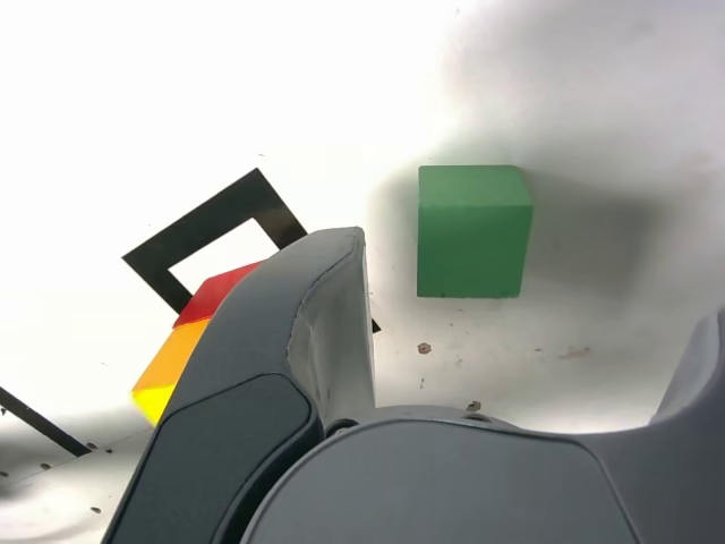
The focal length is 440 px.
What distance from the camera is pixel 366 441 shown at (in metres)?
0.059

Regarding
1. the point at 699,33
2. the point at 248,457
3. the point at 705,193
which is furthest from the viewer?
the point at 705,193

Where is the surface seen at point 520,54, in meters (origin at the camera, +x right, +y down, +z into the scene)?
(0.059, -0.080, 0.162)

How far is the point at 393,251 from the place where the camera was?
0.701 ft

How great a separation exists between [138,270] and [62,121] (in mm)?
80

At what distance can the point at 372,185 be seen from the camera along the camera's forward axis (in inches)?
7.73

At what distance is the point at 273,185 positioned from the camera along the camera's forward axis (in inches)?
7.93

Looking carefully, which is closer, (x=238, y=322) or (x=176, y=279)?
(x=238, y=322)

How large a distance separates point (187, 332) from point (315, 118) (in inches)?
4.20

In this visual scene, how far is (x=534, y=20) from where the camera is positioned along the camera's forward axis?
0.509 feet

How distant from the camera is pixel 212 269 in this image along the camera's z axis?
23.2 cm

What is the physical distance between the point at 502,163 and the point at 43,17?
19.3cm

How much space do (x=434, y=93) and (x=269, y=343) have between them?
0.132 m

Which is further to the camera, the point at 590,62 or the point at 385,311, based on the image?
the point at 385,311

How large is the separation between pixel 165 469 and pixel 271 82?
0.155 meters

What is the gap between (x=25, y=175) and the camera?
0.699ft

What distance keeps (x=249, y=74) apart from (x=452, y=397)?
0.204 meters

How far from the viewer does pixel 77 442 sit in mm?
339

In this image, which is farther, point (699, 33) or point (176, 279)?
point (176, 279)

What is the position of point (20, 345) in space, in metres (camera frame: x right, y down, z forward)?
(-0.219, 0.047, 0.283)

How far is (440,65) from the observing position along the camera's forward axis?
166 mm

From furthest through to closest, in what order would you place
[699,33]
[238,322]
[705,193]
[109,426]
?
[109,426] > [705,193] > [699,33] > [238,322]

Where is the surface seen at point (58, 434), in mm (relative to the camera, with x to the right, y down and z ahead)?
(-231, 124, 336)
